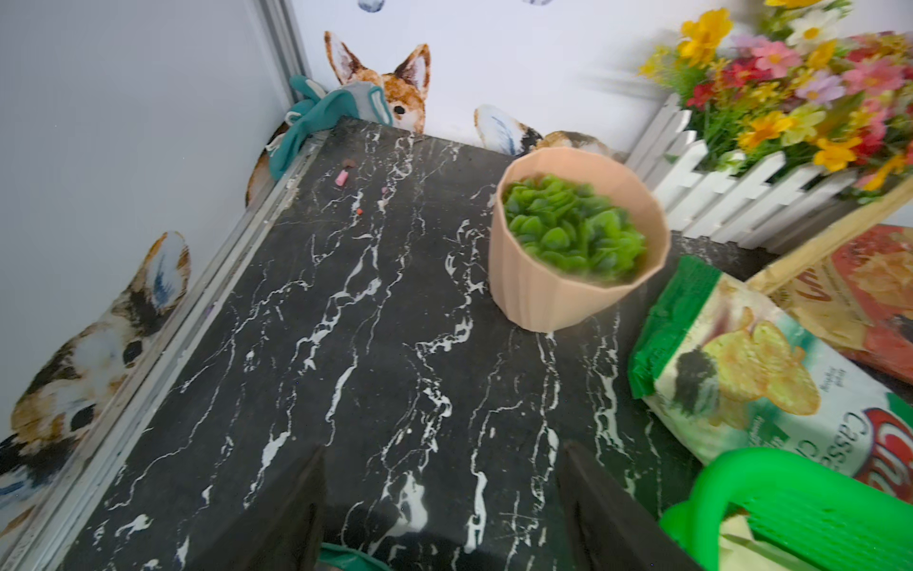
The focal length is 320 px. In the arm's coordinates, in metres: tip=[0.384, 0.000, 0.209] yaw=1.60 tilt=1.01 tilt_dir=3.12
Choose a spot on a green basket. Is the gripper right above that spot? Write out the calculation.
Green basket: at (816, 512)
Going straight down, the gripper lands at: (427, 475)
Offset right in the picture ≈ 0.248 m
Offset up in the picture ≈ -0.020 m
Picture right, in the arm's axes = (cos(yaw), sin(yaw)) = (cos(1.60), sin(1.60)) = (-0.029, 1.000)
Picture up, in the arm's axes = (-sin(yaw), cos(yaw)) = (-1.000, -0.029)
Move = offset right · picture right + offset up · picture up = 0.248 · (-0.029, 1.000) + (-0.020) · (-1.000, -0.029) = (0.013, 0.249) m
Target = tip + move = (0.384, 0.000) + (0.013, 0.249) = (0.397, 0.249) m
Distance to move = √(0.013² + 0.249²) = 0.249 m
Lined up (within 0.02 m)? 0.249 ≥ 0.02, so no
